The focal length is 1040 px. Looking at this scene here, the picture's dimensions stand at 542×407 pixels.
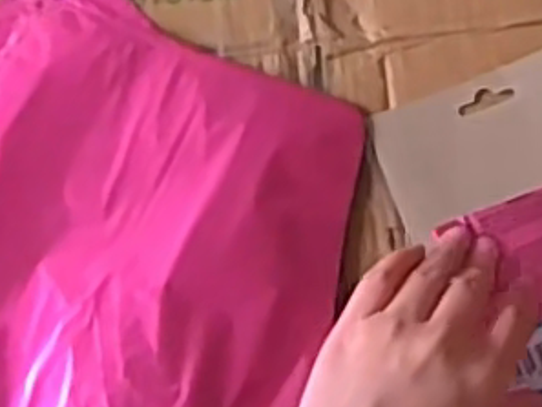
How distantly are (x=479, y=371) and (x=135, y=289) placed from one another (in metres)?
0.169

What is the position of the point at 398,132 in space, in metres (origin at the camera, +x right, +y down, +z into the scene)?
(0.061, -0.034, 0.499)

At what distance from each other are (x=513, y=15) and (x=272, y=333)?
0.192m

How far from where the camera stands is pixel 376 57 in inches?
20.12

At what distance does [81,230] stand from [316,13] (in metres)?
0.153

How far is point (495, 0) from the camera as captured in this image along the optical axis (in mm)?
506

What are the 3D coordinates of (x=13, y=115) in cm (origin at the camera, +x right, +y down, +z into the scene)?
(-11.9, -4.1, 53.0)

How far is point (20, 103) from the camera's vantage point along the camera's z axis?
53.1 cm

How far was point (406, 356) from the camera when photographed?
15.91 inches

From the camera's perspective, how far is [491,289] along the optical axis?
1.517 feet

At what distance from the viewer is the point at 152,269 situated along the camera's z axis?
492 mm

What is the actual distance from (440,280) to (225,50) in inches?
6.55

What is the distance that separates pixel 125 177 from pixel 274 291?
0.092m

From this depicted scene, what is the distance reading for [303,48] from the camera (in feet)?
1.708

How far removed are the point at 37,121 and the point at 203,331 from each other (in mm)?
133

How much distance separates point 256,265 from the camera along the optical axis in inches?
18.86

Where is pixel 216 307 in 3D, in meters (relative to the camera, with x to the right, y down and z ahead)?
(-0.024, 0.047, 0.478)

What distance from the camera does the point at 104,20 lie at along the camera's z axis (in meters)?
0.535
